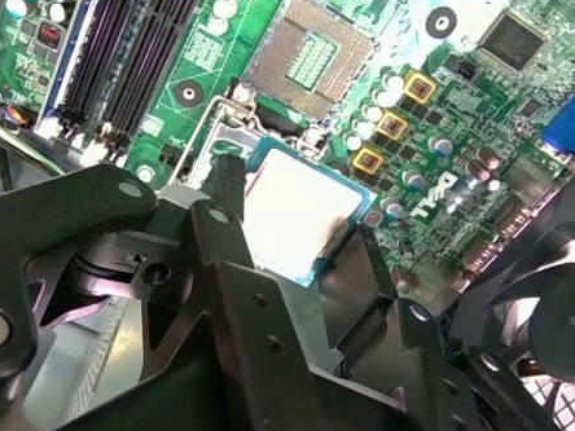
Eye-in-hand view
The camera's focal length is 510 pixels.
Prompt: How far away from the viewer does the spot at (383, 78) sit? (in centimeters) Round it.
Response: around 22 centimeters

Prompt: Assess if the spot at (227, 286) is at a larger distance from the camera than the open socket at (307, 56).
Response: no

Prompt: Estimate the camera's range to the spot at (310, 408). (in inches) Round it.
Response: around 3 inches

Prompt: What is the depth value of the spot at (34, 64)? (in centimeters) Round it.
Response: around 21 centimeters

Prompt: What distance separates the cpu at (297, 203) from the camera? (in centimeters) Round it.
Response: around 15 centimeters

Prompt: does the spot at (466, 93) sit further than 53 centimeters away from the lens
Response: no

